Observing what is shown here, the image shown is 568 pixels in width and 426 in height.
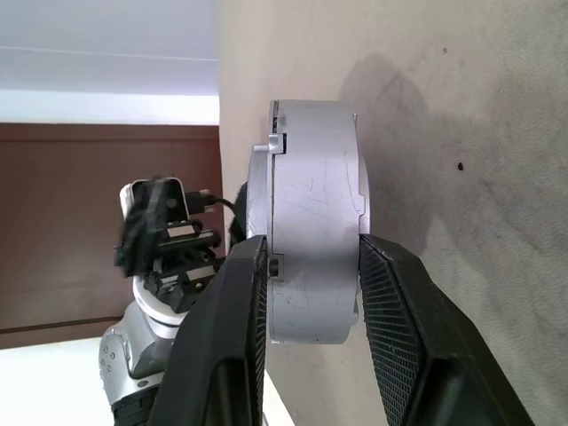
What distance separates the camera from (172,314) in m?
0.232

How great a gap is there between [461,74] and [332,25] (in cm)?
10.4

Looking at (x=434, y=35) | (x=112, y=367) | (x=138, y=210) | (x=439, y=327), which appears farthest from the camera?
(x=112, y=367)

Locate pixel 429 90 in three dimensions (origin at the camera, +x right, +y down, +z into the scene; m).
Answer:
(0.052, -0.042, 0.121)

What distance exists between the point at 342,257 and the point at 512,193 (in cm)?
4.8

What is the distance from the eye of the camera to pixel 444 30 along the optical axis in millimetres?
111

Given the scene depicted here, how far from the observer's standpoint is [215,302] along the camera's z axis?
68 mm

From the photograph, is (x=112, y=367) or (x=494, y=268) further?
(x=112, y=367)

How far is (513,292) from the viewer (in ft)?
0.304

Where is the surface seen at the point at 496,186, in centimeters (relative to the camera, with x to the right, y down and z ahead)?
(6.1, -0.7, 9.6)

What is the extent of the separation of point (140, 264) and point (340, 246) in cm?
16.6

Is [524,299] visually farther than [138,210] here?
No

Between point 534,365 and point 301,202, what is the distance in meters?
0.073

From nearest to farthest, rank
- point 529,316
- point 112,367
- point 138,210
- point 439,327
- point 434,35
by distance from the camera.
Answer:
point 439,327 < point 529,316 < point 434,35 < point 138,210 < point 112,367

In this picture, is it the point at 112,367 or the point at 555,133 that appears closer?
the point at 555,133

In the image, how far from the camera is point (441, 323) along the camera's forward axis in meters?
0.063

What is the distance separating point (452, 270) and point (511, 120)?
1.94 inches

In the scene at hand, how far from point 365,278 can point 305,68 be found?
6.94 inches

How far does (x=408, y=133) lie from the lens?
13.2cm

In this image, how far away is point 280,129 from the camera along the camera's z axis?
0.345ft

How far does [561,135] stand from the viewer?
0.257ft

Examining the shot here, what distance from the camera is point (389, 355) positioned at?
0.075 meters

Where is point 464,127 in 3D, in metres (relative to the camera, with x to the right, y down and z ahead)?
(0.057, -0.026, 0.106)
